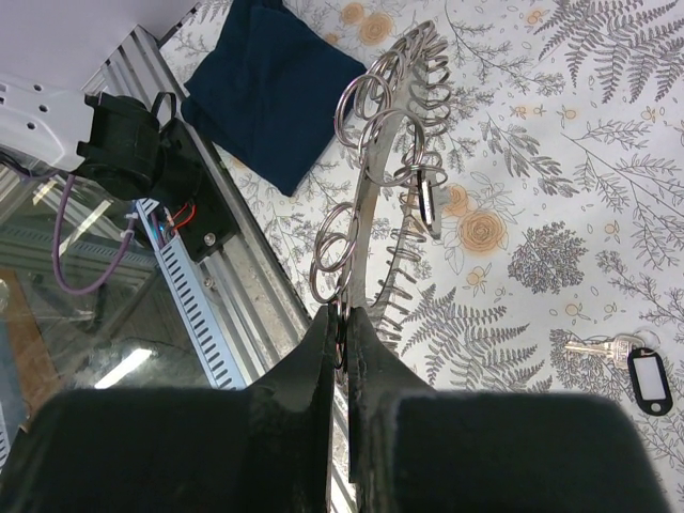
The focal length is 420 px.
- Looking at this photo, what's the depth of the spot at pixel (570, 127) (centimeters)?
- About 36.1 centimeters.
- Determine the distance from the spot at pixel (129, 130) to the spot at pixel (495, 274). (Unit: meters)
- About 0.365 meters.
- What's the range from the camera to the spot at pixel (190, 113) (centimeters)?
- About 52.4 centimeters.
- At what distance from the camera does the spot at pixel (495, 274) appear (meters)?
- About 0.362 meters.
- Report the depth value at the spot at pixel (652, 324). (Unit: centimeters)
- About 31.1 centimeters.
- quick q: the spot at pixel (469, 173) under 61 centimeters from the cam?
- Yep.
